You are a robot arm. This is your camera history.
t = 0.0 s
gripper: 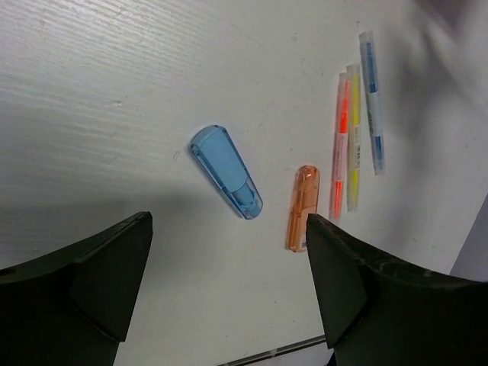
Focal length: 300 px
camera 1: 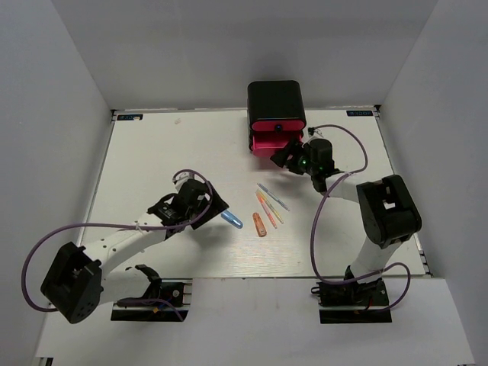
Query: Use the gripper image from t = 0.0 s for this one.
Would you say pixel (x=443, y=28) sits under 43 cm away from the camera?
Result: yep
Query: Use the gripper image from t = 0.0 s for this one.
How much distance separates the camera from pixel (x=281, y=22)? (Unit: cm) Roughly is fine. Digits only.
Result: 21
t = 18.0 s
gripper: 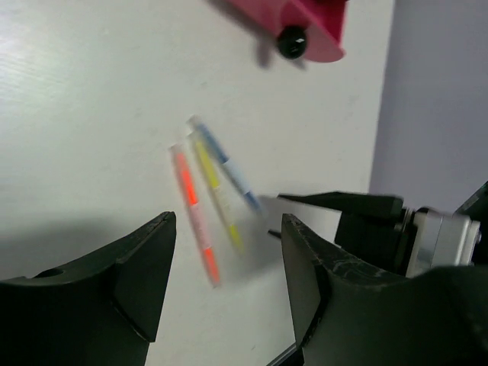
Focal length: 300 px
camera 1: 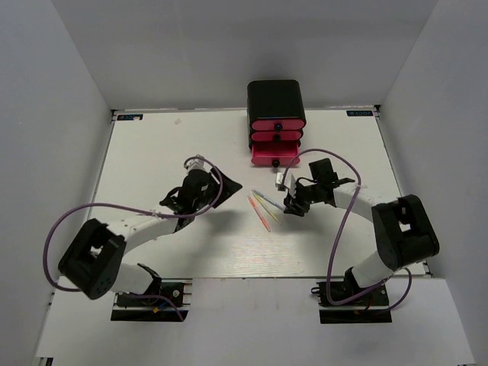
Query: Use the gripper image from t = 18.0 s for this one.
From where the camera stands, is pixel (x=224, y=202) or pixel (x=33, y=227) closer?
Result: pixel (x=33, y=227)
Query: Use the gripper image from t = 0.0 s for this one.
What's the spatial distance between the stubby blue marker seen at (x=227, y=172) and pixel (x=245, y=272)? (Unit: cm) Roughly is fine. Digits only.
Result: 11
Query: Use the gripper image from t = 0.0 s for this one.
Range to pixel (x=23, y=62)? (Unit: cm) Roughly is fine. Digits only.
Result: 14
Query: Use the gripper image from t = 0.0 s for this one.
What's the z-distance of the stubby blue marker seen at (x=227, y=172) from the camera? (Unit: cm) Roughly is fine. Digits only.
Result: 21
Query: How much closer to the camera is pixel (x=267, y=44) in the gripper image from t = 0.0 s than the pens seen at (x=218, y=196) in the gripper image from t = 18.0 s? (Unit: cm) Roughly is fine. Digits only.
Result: 8
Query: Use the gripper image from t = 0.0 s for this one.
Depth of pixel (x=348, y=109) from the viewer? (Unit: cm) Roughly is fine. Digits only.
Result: 27
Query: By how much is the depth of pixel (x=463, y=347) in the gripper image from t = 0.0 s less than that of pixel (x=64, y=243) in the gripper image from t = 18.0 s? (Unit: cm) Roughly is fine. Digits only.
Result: 14
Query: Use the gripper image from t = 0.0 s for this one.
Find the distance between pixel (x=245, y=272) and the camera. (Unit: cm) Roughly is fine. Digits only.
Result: 27
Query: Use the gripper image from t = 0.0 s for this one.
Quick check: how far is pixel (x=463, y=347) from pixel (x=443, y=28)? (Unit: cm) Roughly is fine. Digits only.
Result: 38
